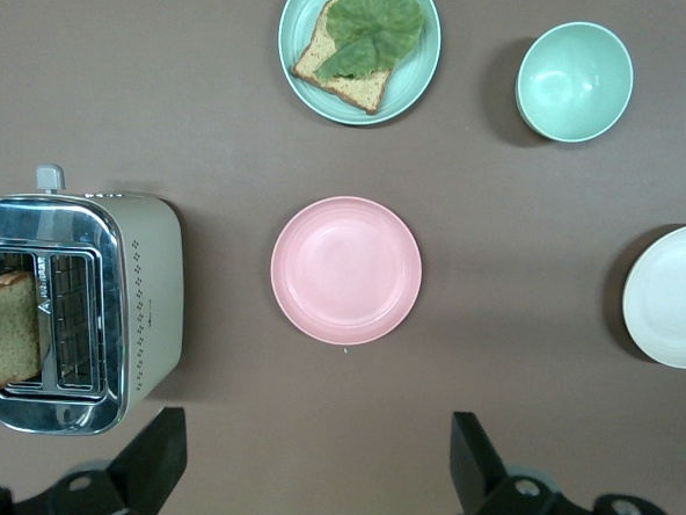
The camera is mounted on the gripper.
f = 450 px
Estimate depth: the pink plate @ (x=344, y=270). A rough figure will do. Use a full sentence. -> From where the picture was taken, the pink plate @ (x=344, y=270) is about 61cm away.
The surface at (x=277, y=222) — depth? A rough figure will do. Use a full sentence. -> Seen from the camera, the surface at (x=277, y=222) lies at a depth of 61cm.
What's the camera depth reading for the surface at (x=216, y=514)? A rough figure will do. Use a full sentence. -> The camera sees the surface at (x=216, y=514) at a depth of 67cm.
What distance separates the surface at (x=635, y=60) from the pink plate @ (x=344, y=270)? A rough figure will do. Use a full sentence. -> The straight-line distance between the surface at (x=635, y=60) and the pink plate @ (x=344, y=270) is 46cm.
